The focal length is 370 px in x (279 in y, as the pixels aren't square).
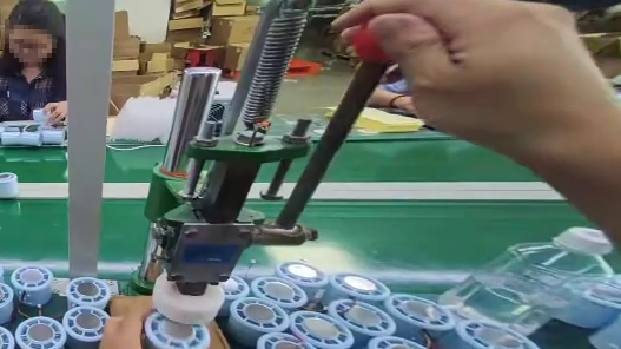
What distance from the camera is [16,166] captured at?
0.93 meters

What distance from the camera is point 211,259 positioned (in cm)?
34.6

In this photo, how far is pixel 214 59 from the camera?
18.631 ft

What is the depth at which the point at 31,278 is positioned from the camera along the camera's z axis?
42.0cm

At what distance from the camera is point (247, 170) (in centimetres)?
30.3

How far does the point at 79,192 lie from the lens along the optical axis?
0.37 m

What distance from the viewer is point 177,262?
1.098 ft
